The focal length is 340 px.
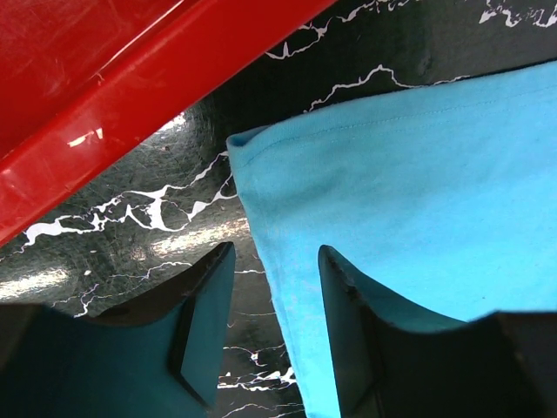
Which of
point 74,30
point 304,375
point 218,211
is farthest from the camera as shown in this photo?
point 304,375

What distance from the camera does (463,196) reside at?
7.14 inches

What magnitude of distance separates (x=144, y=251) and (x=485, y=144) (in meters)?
0.182

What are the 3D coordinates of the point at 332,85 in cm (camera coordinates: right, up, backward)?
(2.3, 5.5, -14.6)

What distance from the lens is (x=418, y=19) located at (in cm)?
13.7

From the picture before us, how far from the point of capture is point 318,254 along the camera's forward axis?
0.622 feet

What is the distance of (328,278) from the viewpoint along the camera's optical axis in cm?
13.4

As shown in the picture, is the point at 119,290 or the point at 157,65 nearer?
the point at 157,65

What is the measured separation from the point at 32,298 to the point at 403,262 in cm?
21.2

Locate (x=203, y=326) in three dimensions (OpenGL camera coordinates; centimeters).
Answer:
(-2.2, -3.3, -9.7)

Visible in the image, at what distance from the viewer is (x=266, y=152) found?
0.511 ft

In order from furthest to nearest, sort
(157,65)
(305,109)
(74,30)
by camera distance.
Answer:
1. (305,109)
2. (74,30)
3. (157,65)

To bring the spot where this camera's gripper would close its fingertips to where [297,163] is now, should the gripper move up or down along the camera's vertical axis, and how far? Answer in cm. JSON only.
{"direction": "up", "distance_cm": 4.2}

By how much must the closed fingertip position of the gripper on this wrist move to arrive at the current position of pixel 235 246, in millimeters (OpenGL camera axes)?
(-22, 1, -34)

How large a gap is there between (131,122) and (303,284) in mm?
148

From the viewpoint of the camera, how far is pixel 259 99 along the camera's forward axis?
0.146 metres

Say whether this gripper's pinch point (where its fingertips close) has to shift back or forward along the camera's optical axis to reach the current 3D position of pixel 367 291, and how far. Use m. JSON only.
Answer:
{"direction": "back", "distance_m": 0.054}

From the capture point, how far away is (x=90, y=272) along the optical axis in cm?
18.2

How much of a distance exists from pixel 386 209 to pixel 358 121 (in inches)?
2.06

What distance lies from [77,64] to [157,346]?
0.370ft

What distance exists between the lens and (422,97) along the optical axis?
15.2 centimetres

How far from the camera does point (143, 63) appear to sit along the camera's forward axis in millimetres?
68

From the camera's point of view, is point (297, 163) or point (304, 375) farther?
point (304, 375)

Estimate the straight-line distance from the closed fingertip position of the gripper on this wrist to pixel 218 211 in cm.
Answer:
4.2

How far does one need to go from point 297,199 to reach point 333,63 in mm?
65

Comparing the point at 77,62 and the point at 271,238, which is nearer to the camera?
the point at 77,62

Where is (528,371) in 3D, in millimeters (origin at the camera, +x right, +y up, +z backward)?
(24, -15, -32)
